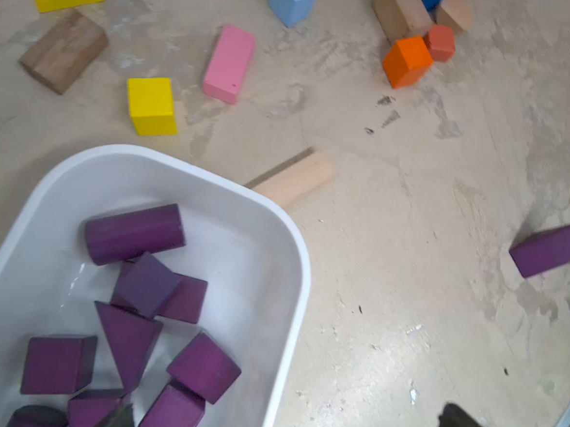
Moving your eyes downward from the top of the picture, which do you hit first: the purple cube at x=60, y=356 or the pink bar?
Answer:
the pink bar
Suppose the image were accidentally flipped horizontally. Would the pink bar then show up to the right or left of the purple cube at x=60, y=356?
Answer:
left
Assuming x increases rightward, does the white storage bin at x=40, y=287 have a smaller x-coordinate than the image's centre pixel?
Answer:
yes
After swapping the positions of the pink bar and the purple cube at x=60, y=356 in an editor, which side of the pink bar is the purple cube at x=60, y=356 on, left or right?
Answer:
right
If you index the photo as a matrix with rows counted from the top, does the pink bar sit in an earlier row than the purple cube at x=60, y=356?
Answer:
yes
